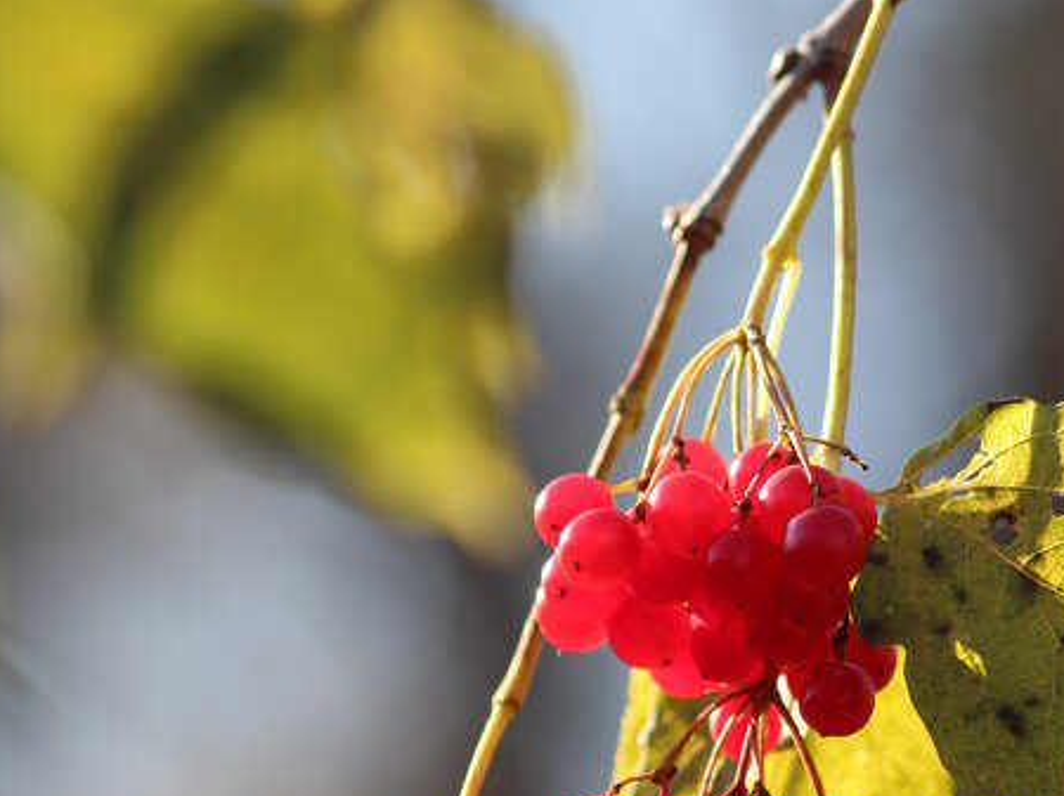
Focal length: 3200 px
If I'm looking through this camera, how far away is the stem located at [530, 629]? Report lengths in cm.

36.5

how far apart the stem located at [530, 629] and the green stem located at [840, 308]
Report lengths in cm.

5.2

